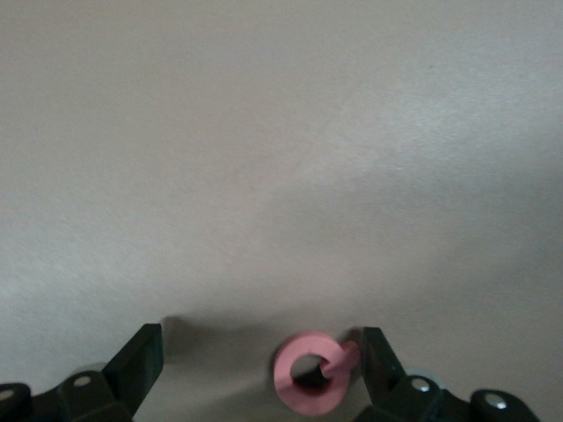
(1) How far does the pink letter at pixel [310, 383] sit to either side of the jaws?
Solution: right 0.022m
